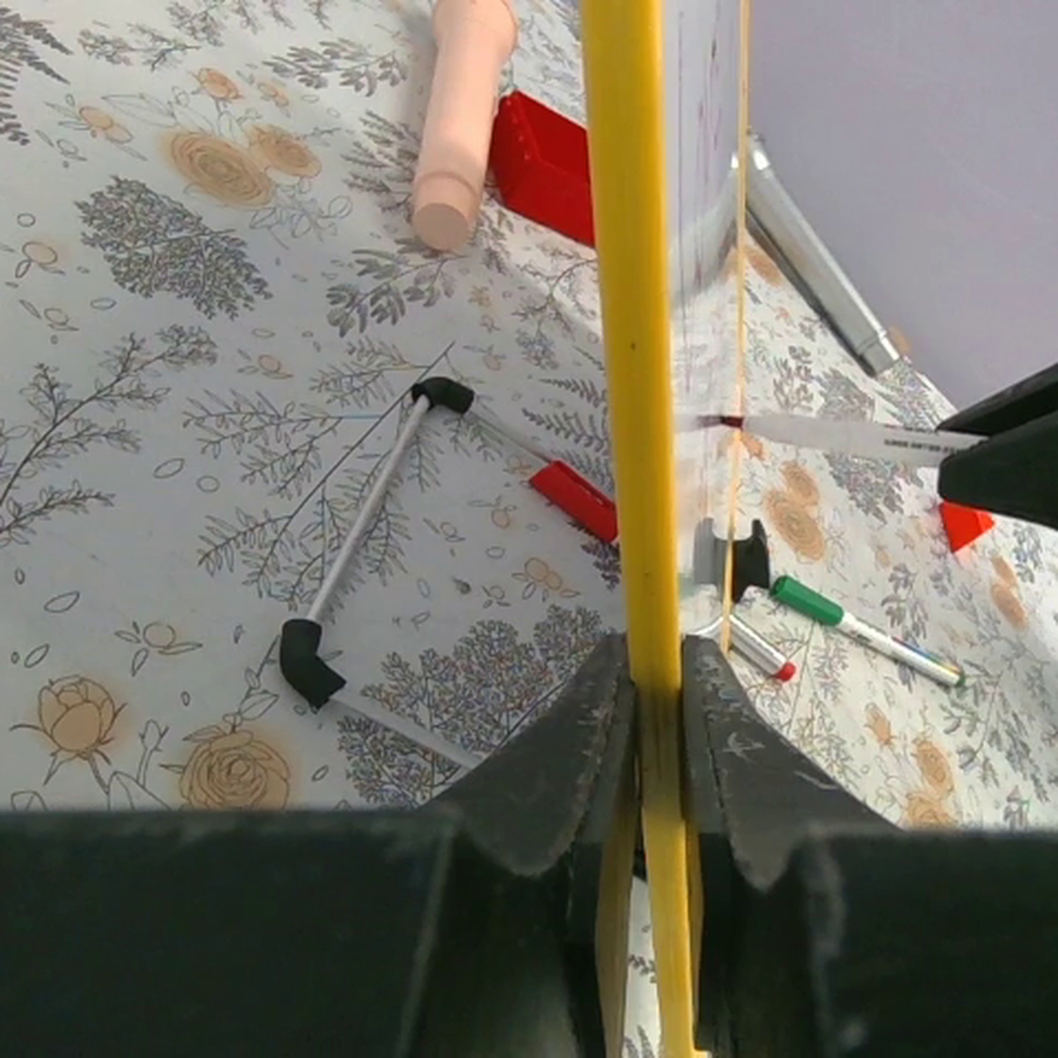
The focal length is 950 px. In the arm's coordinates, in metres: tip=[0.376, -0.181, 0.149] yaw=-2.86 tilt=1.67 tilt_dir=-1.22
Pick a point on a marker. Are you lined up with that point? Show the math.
Marker: pixel (792, 594)
Where the gripper would land if it went straight down: (302, 955)
Gap right in the image ≈ 0.180 m
Gap up in the image ≈ 0.219 m
Image right, in the arm's axes = (cos(yaw), sin(yaw)) = (cos(-2.86), sin(-2.86)) = (-0.961, -0.278)
Image up, in the arm's axes = (-sin(yaw), cos(yaw)) = (0.278, -0.961)
Move = gap right × image right + gap up × image up = 0.180 × (-0.961, -0.278) + 0.219 × (0.278, -0.961) = (-0.112, -0.260) m
Goal = tip + move = (0.376, -0.181) + (-0.112, -0.260) = (0.264, -0.441) m
Distance to move = √((-0.112)² + (-0.260)²) = 0.283 m
Lined up (within 0.02 m)? 0.283 ≥ 0.02, so no
